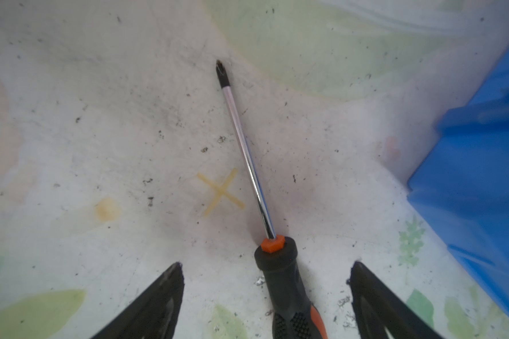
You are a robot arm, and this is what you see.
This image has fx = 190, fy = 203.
Is the screwdriver @ (x=285, y=294) to the gripper's left or to its right?
Answer:
right
How much does the wrist need to advance for the fingertips to be even with the screwdriver @ (x=285, y=294)?
Answer:
0.9cm
